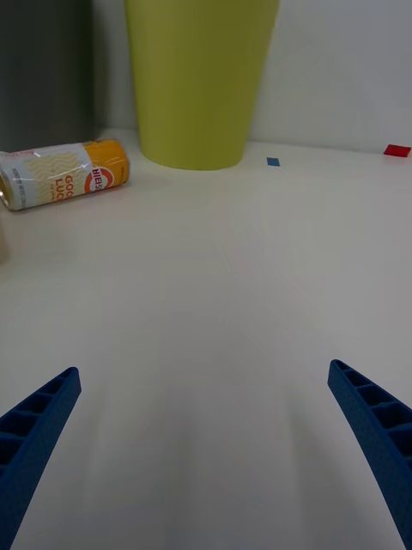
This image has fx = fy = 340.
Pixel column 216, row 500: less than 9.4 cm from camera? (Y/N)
N
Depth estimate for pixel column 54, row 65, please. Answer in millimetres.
The depth is 412 mm.
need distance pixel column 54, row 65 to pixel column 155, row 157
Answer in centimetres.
Just about 16.2 cm.
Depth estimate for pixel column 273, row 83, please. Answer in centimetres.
It's 55.1 cm away.
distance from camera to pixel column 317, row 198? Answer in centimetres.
The depth is 42.7 cm.
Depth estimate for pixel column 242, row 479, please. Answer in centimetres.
About 15.5 cm from the camera.
